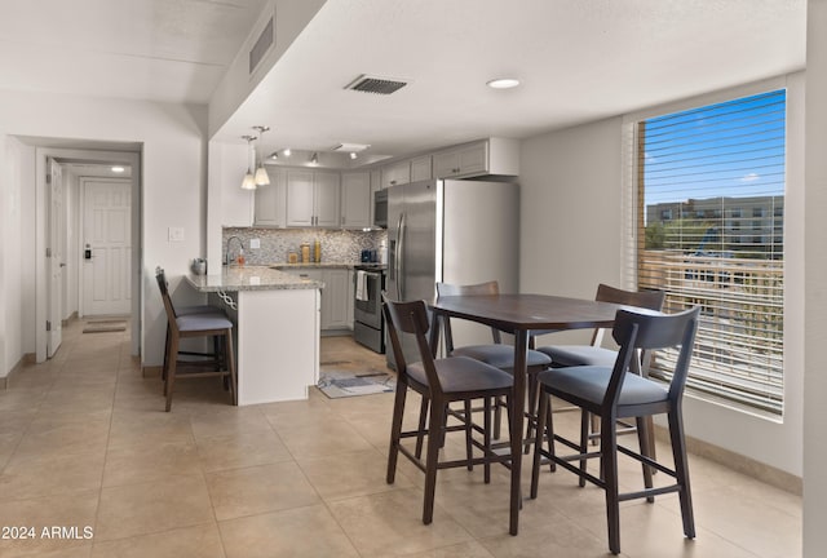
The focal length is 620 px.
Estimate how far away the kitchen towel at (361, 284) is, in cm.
692.6
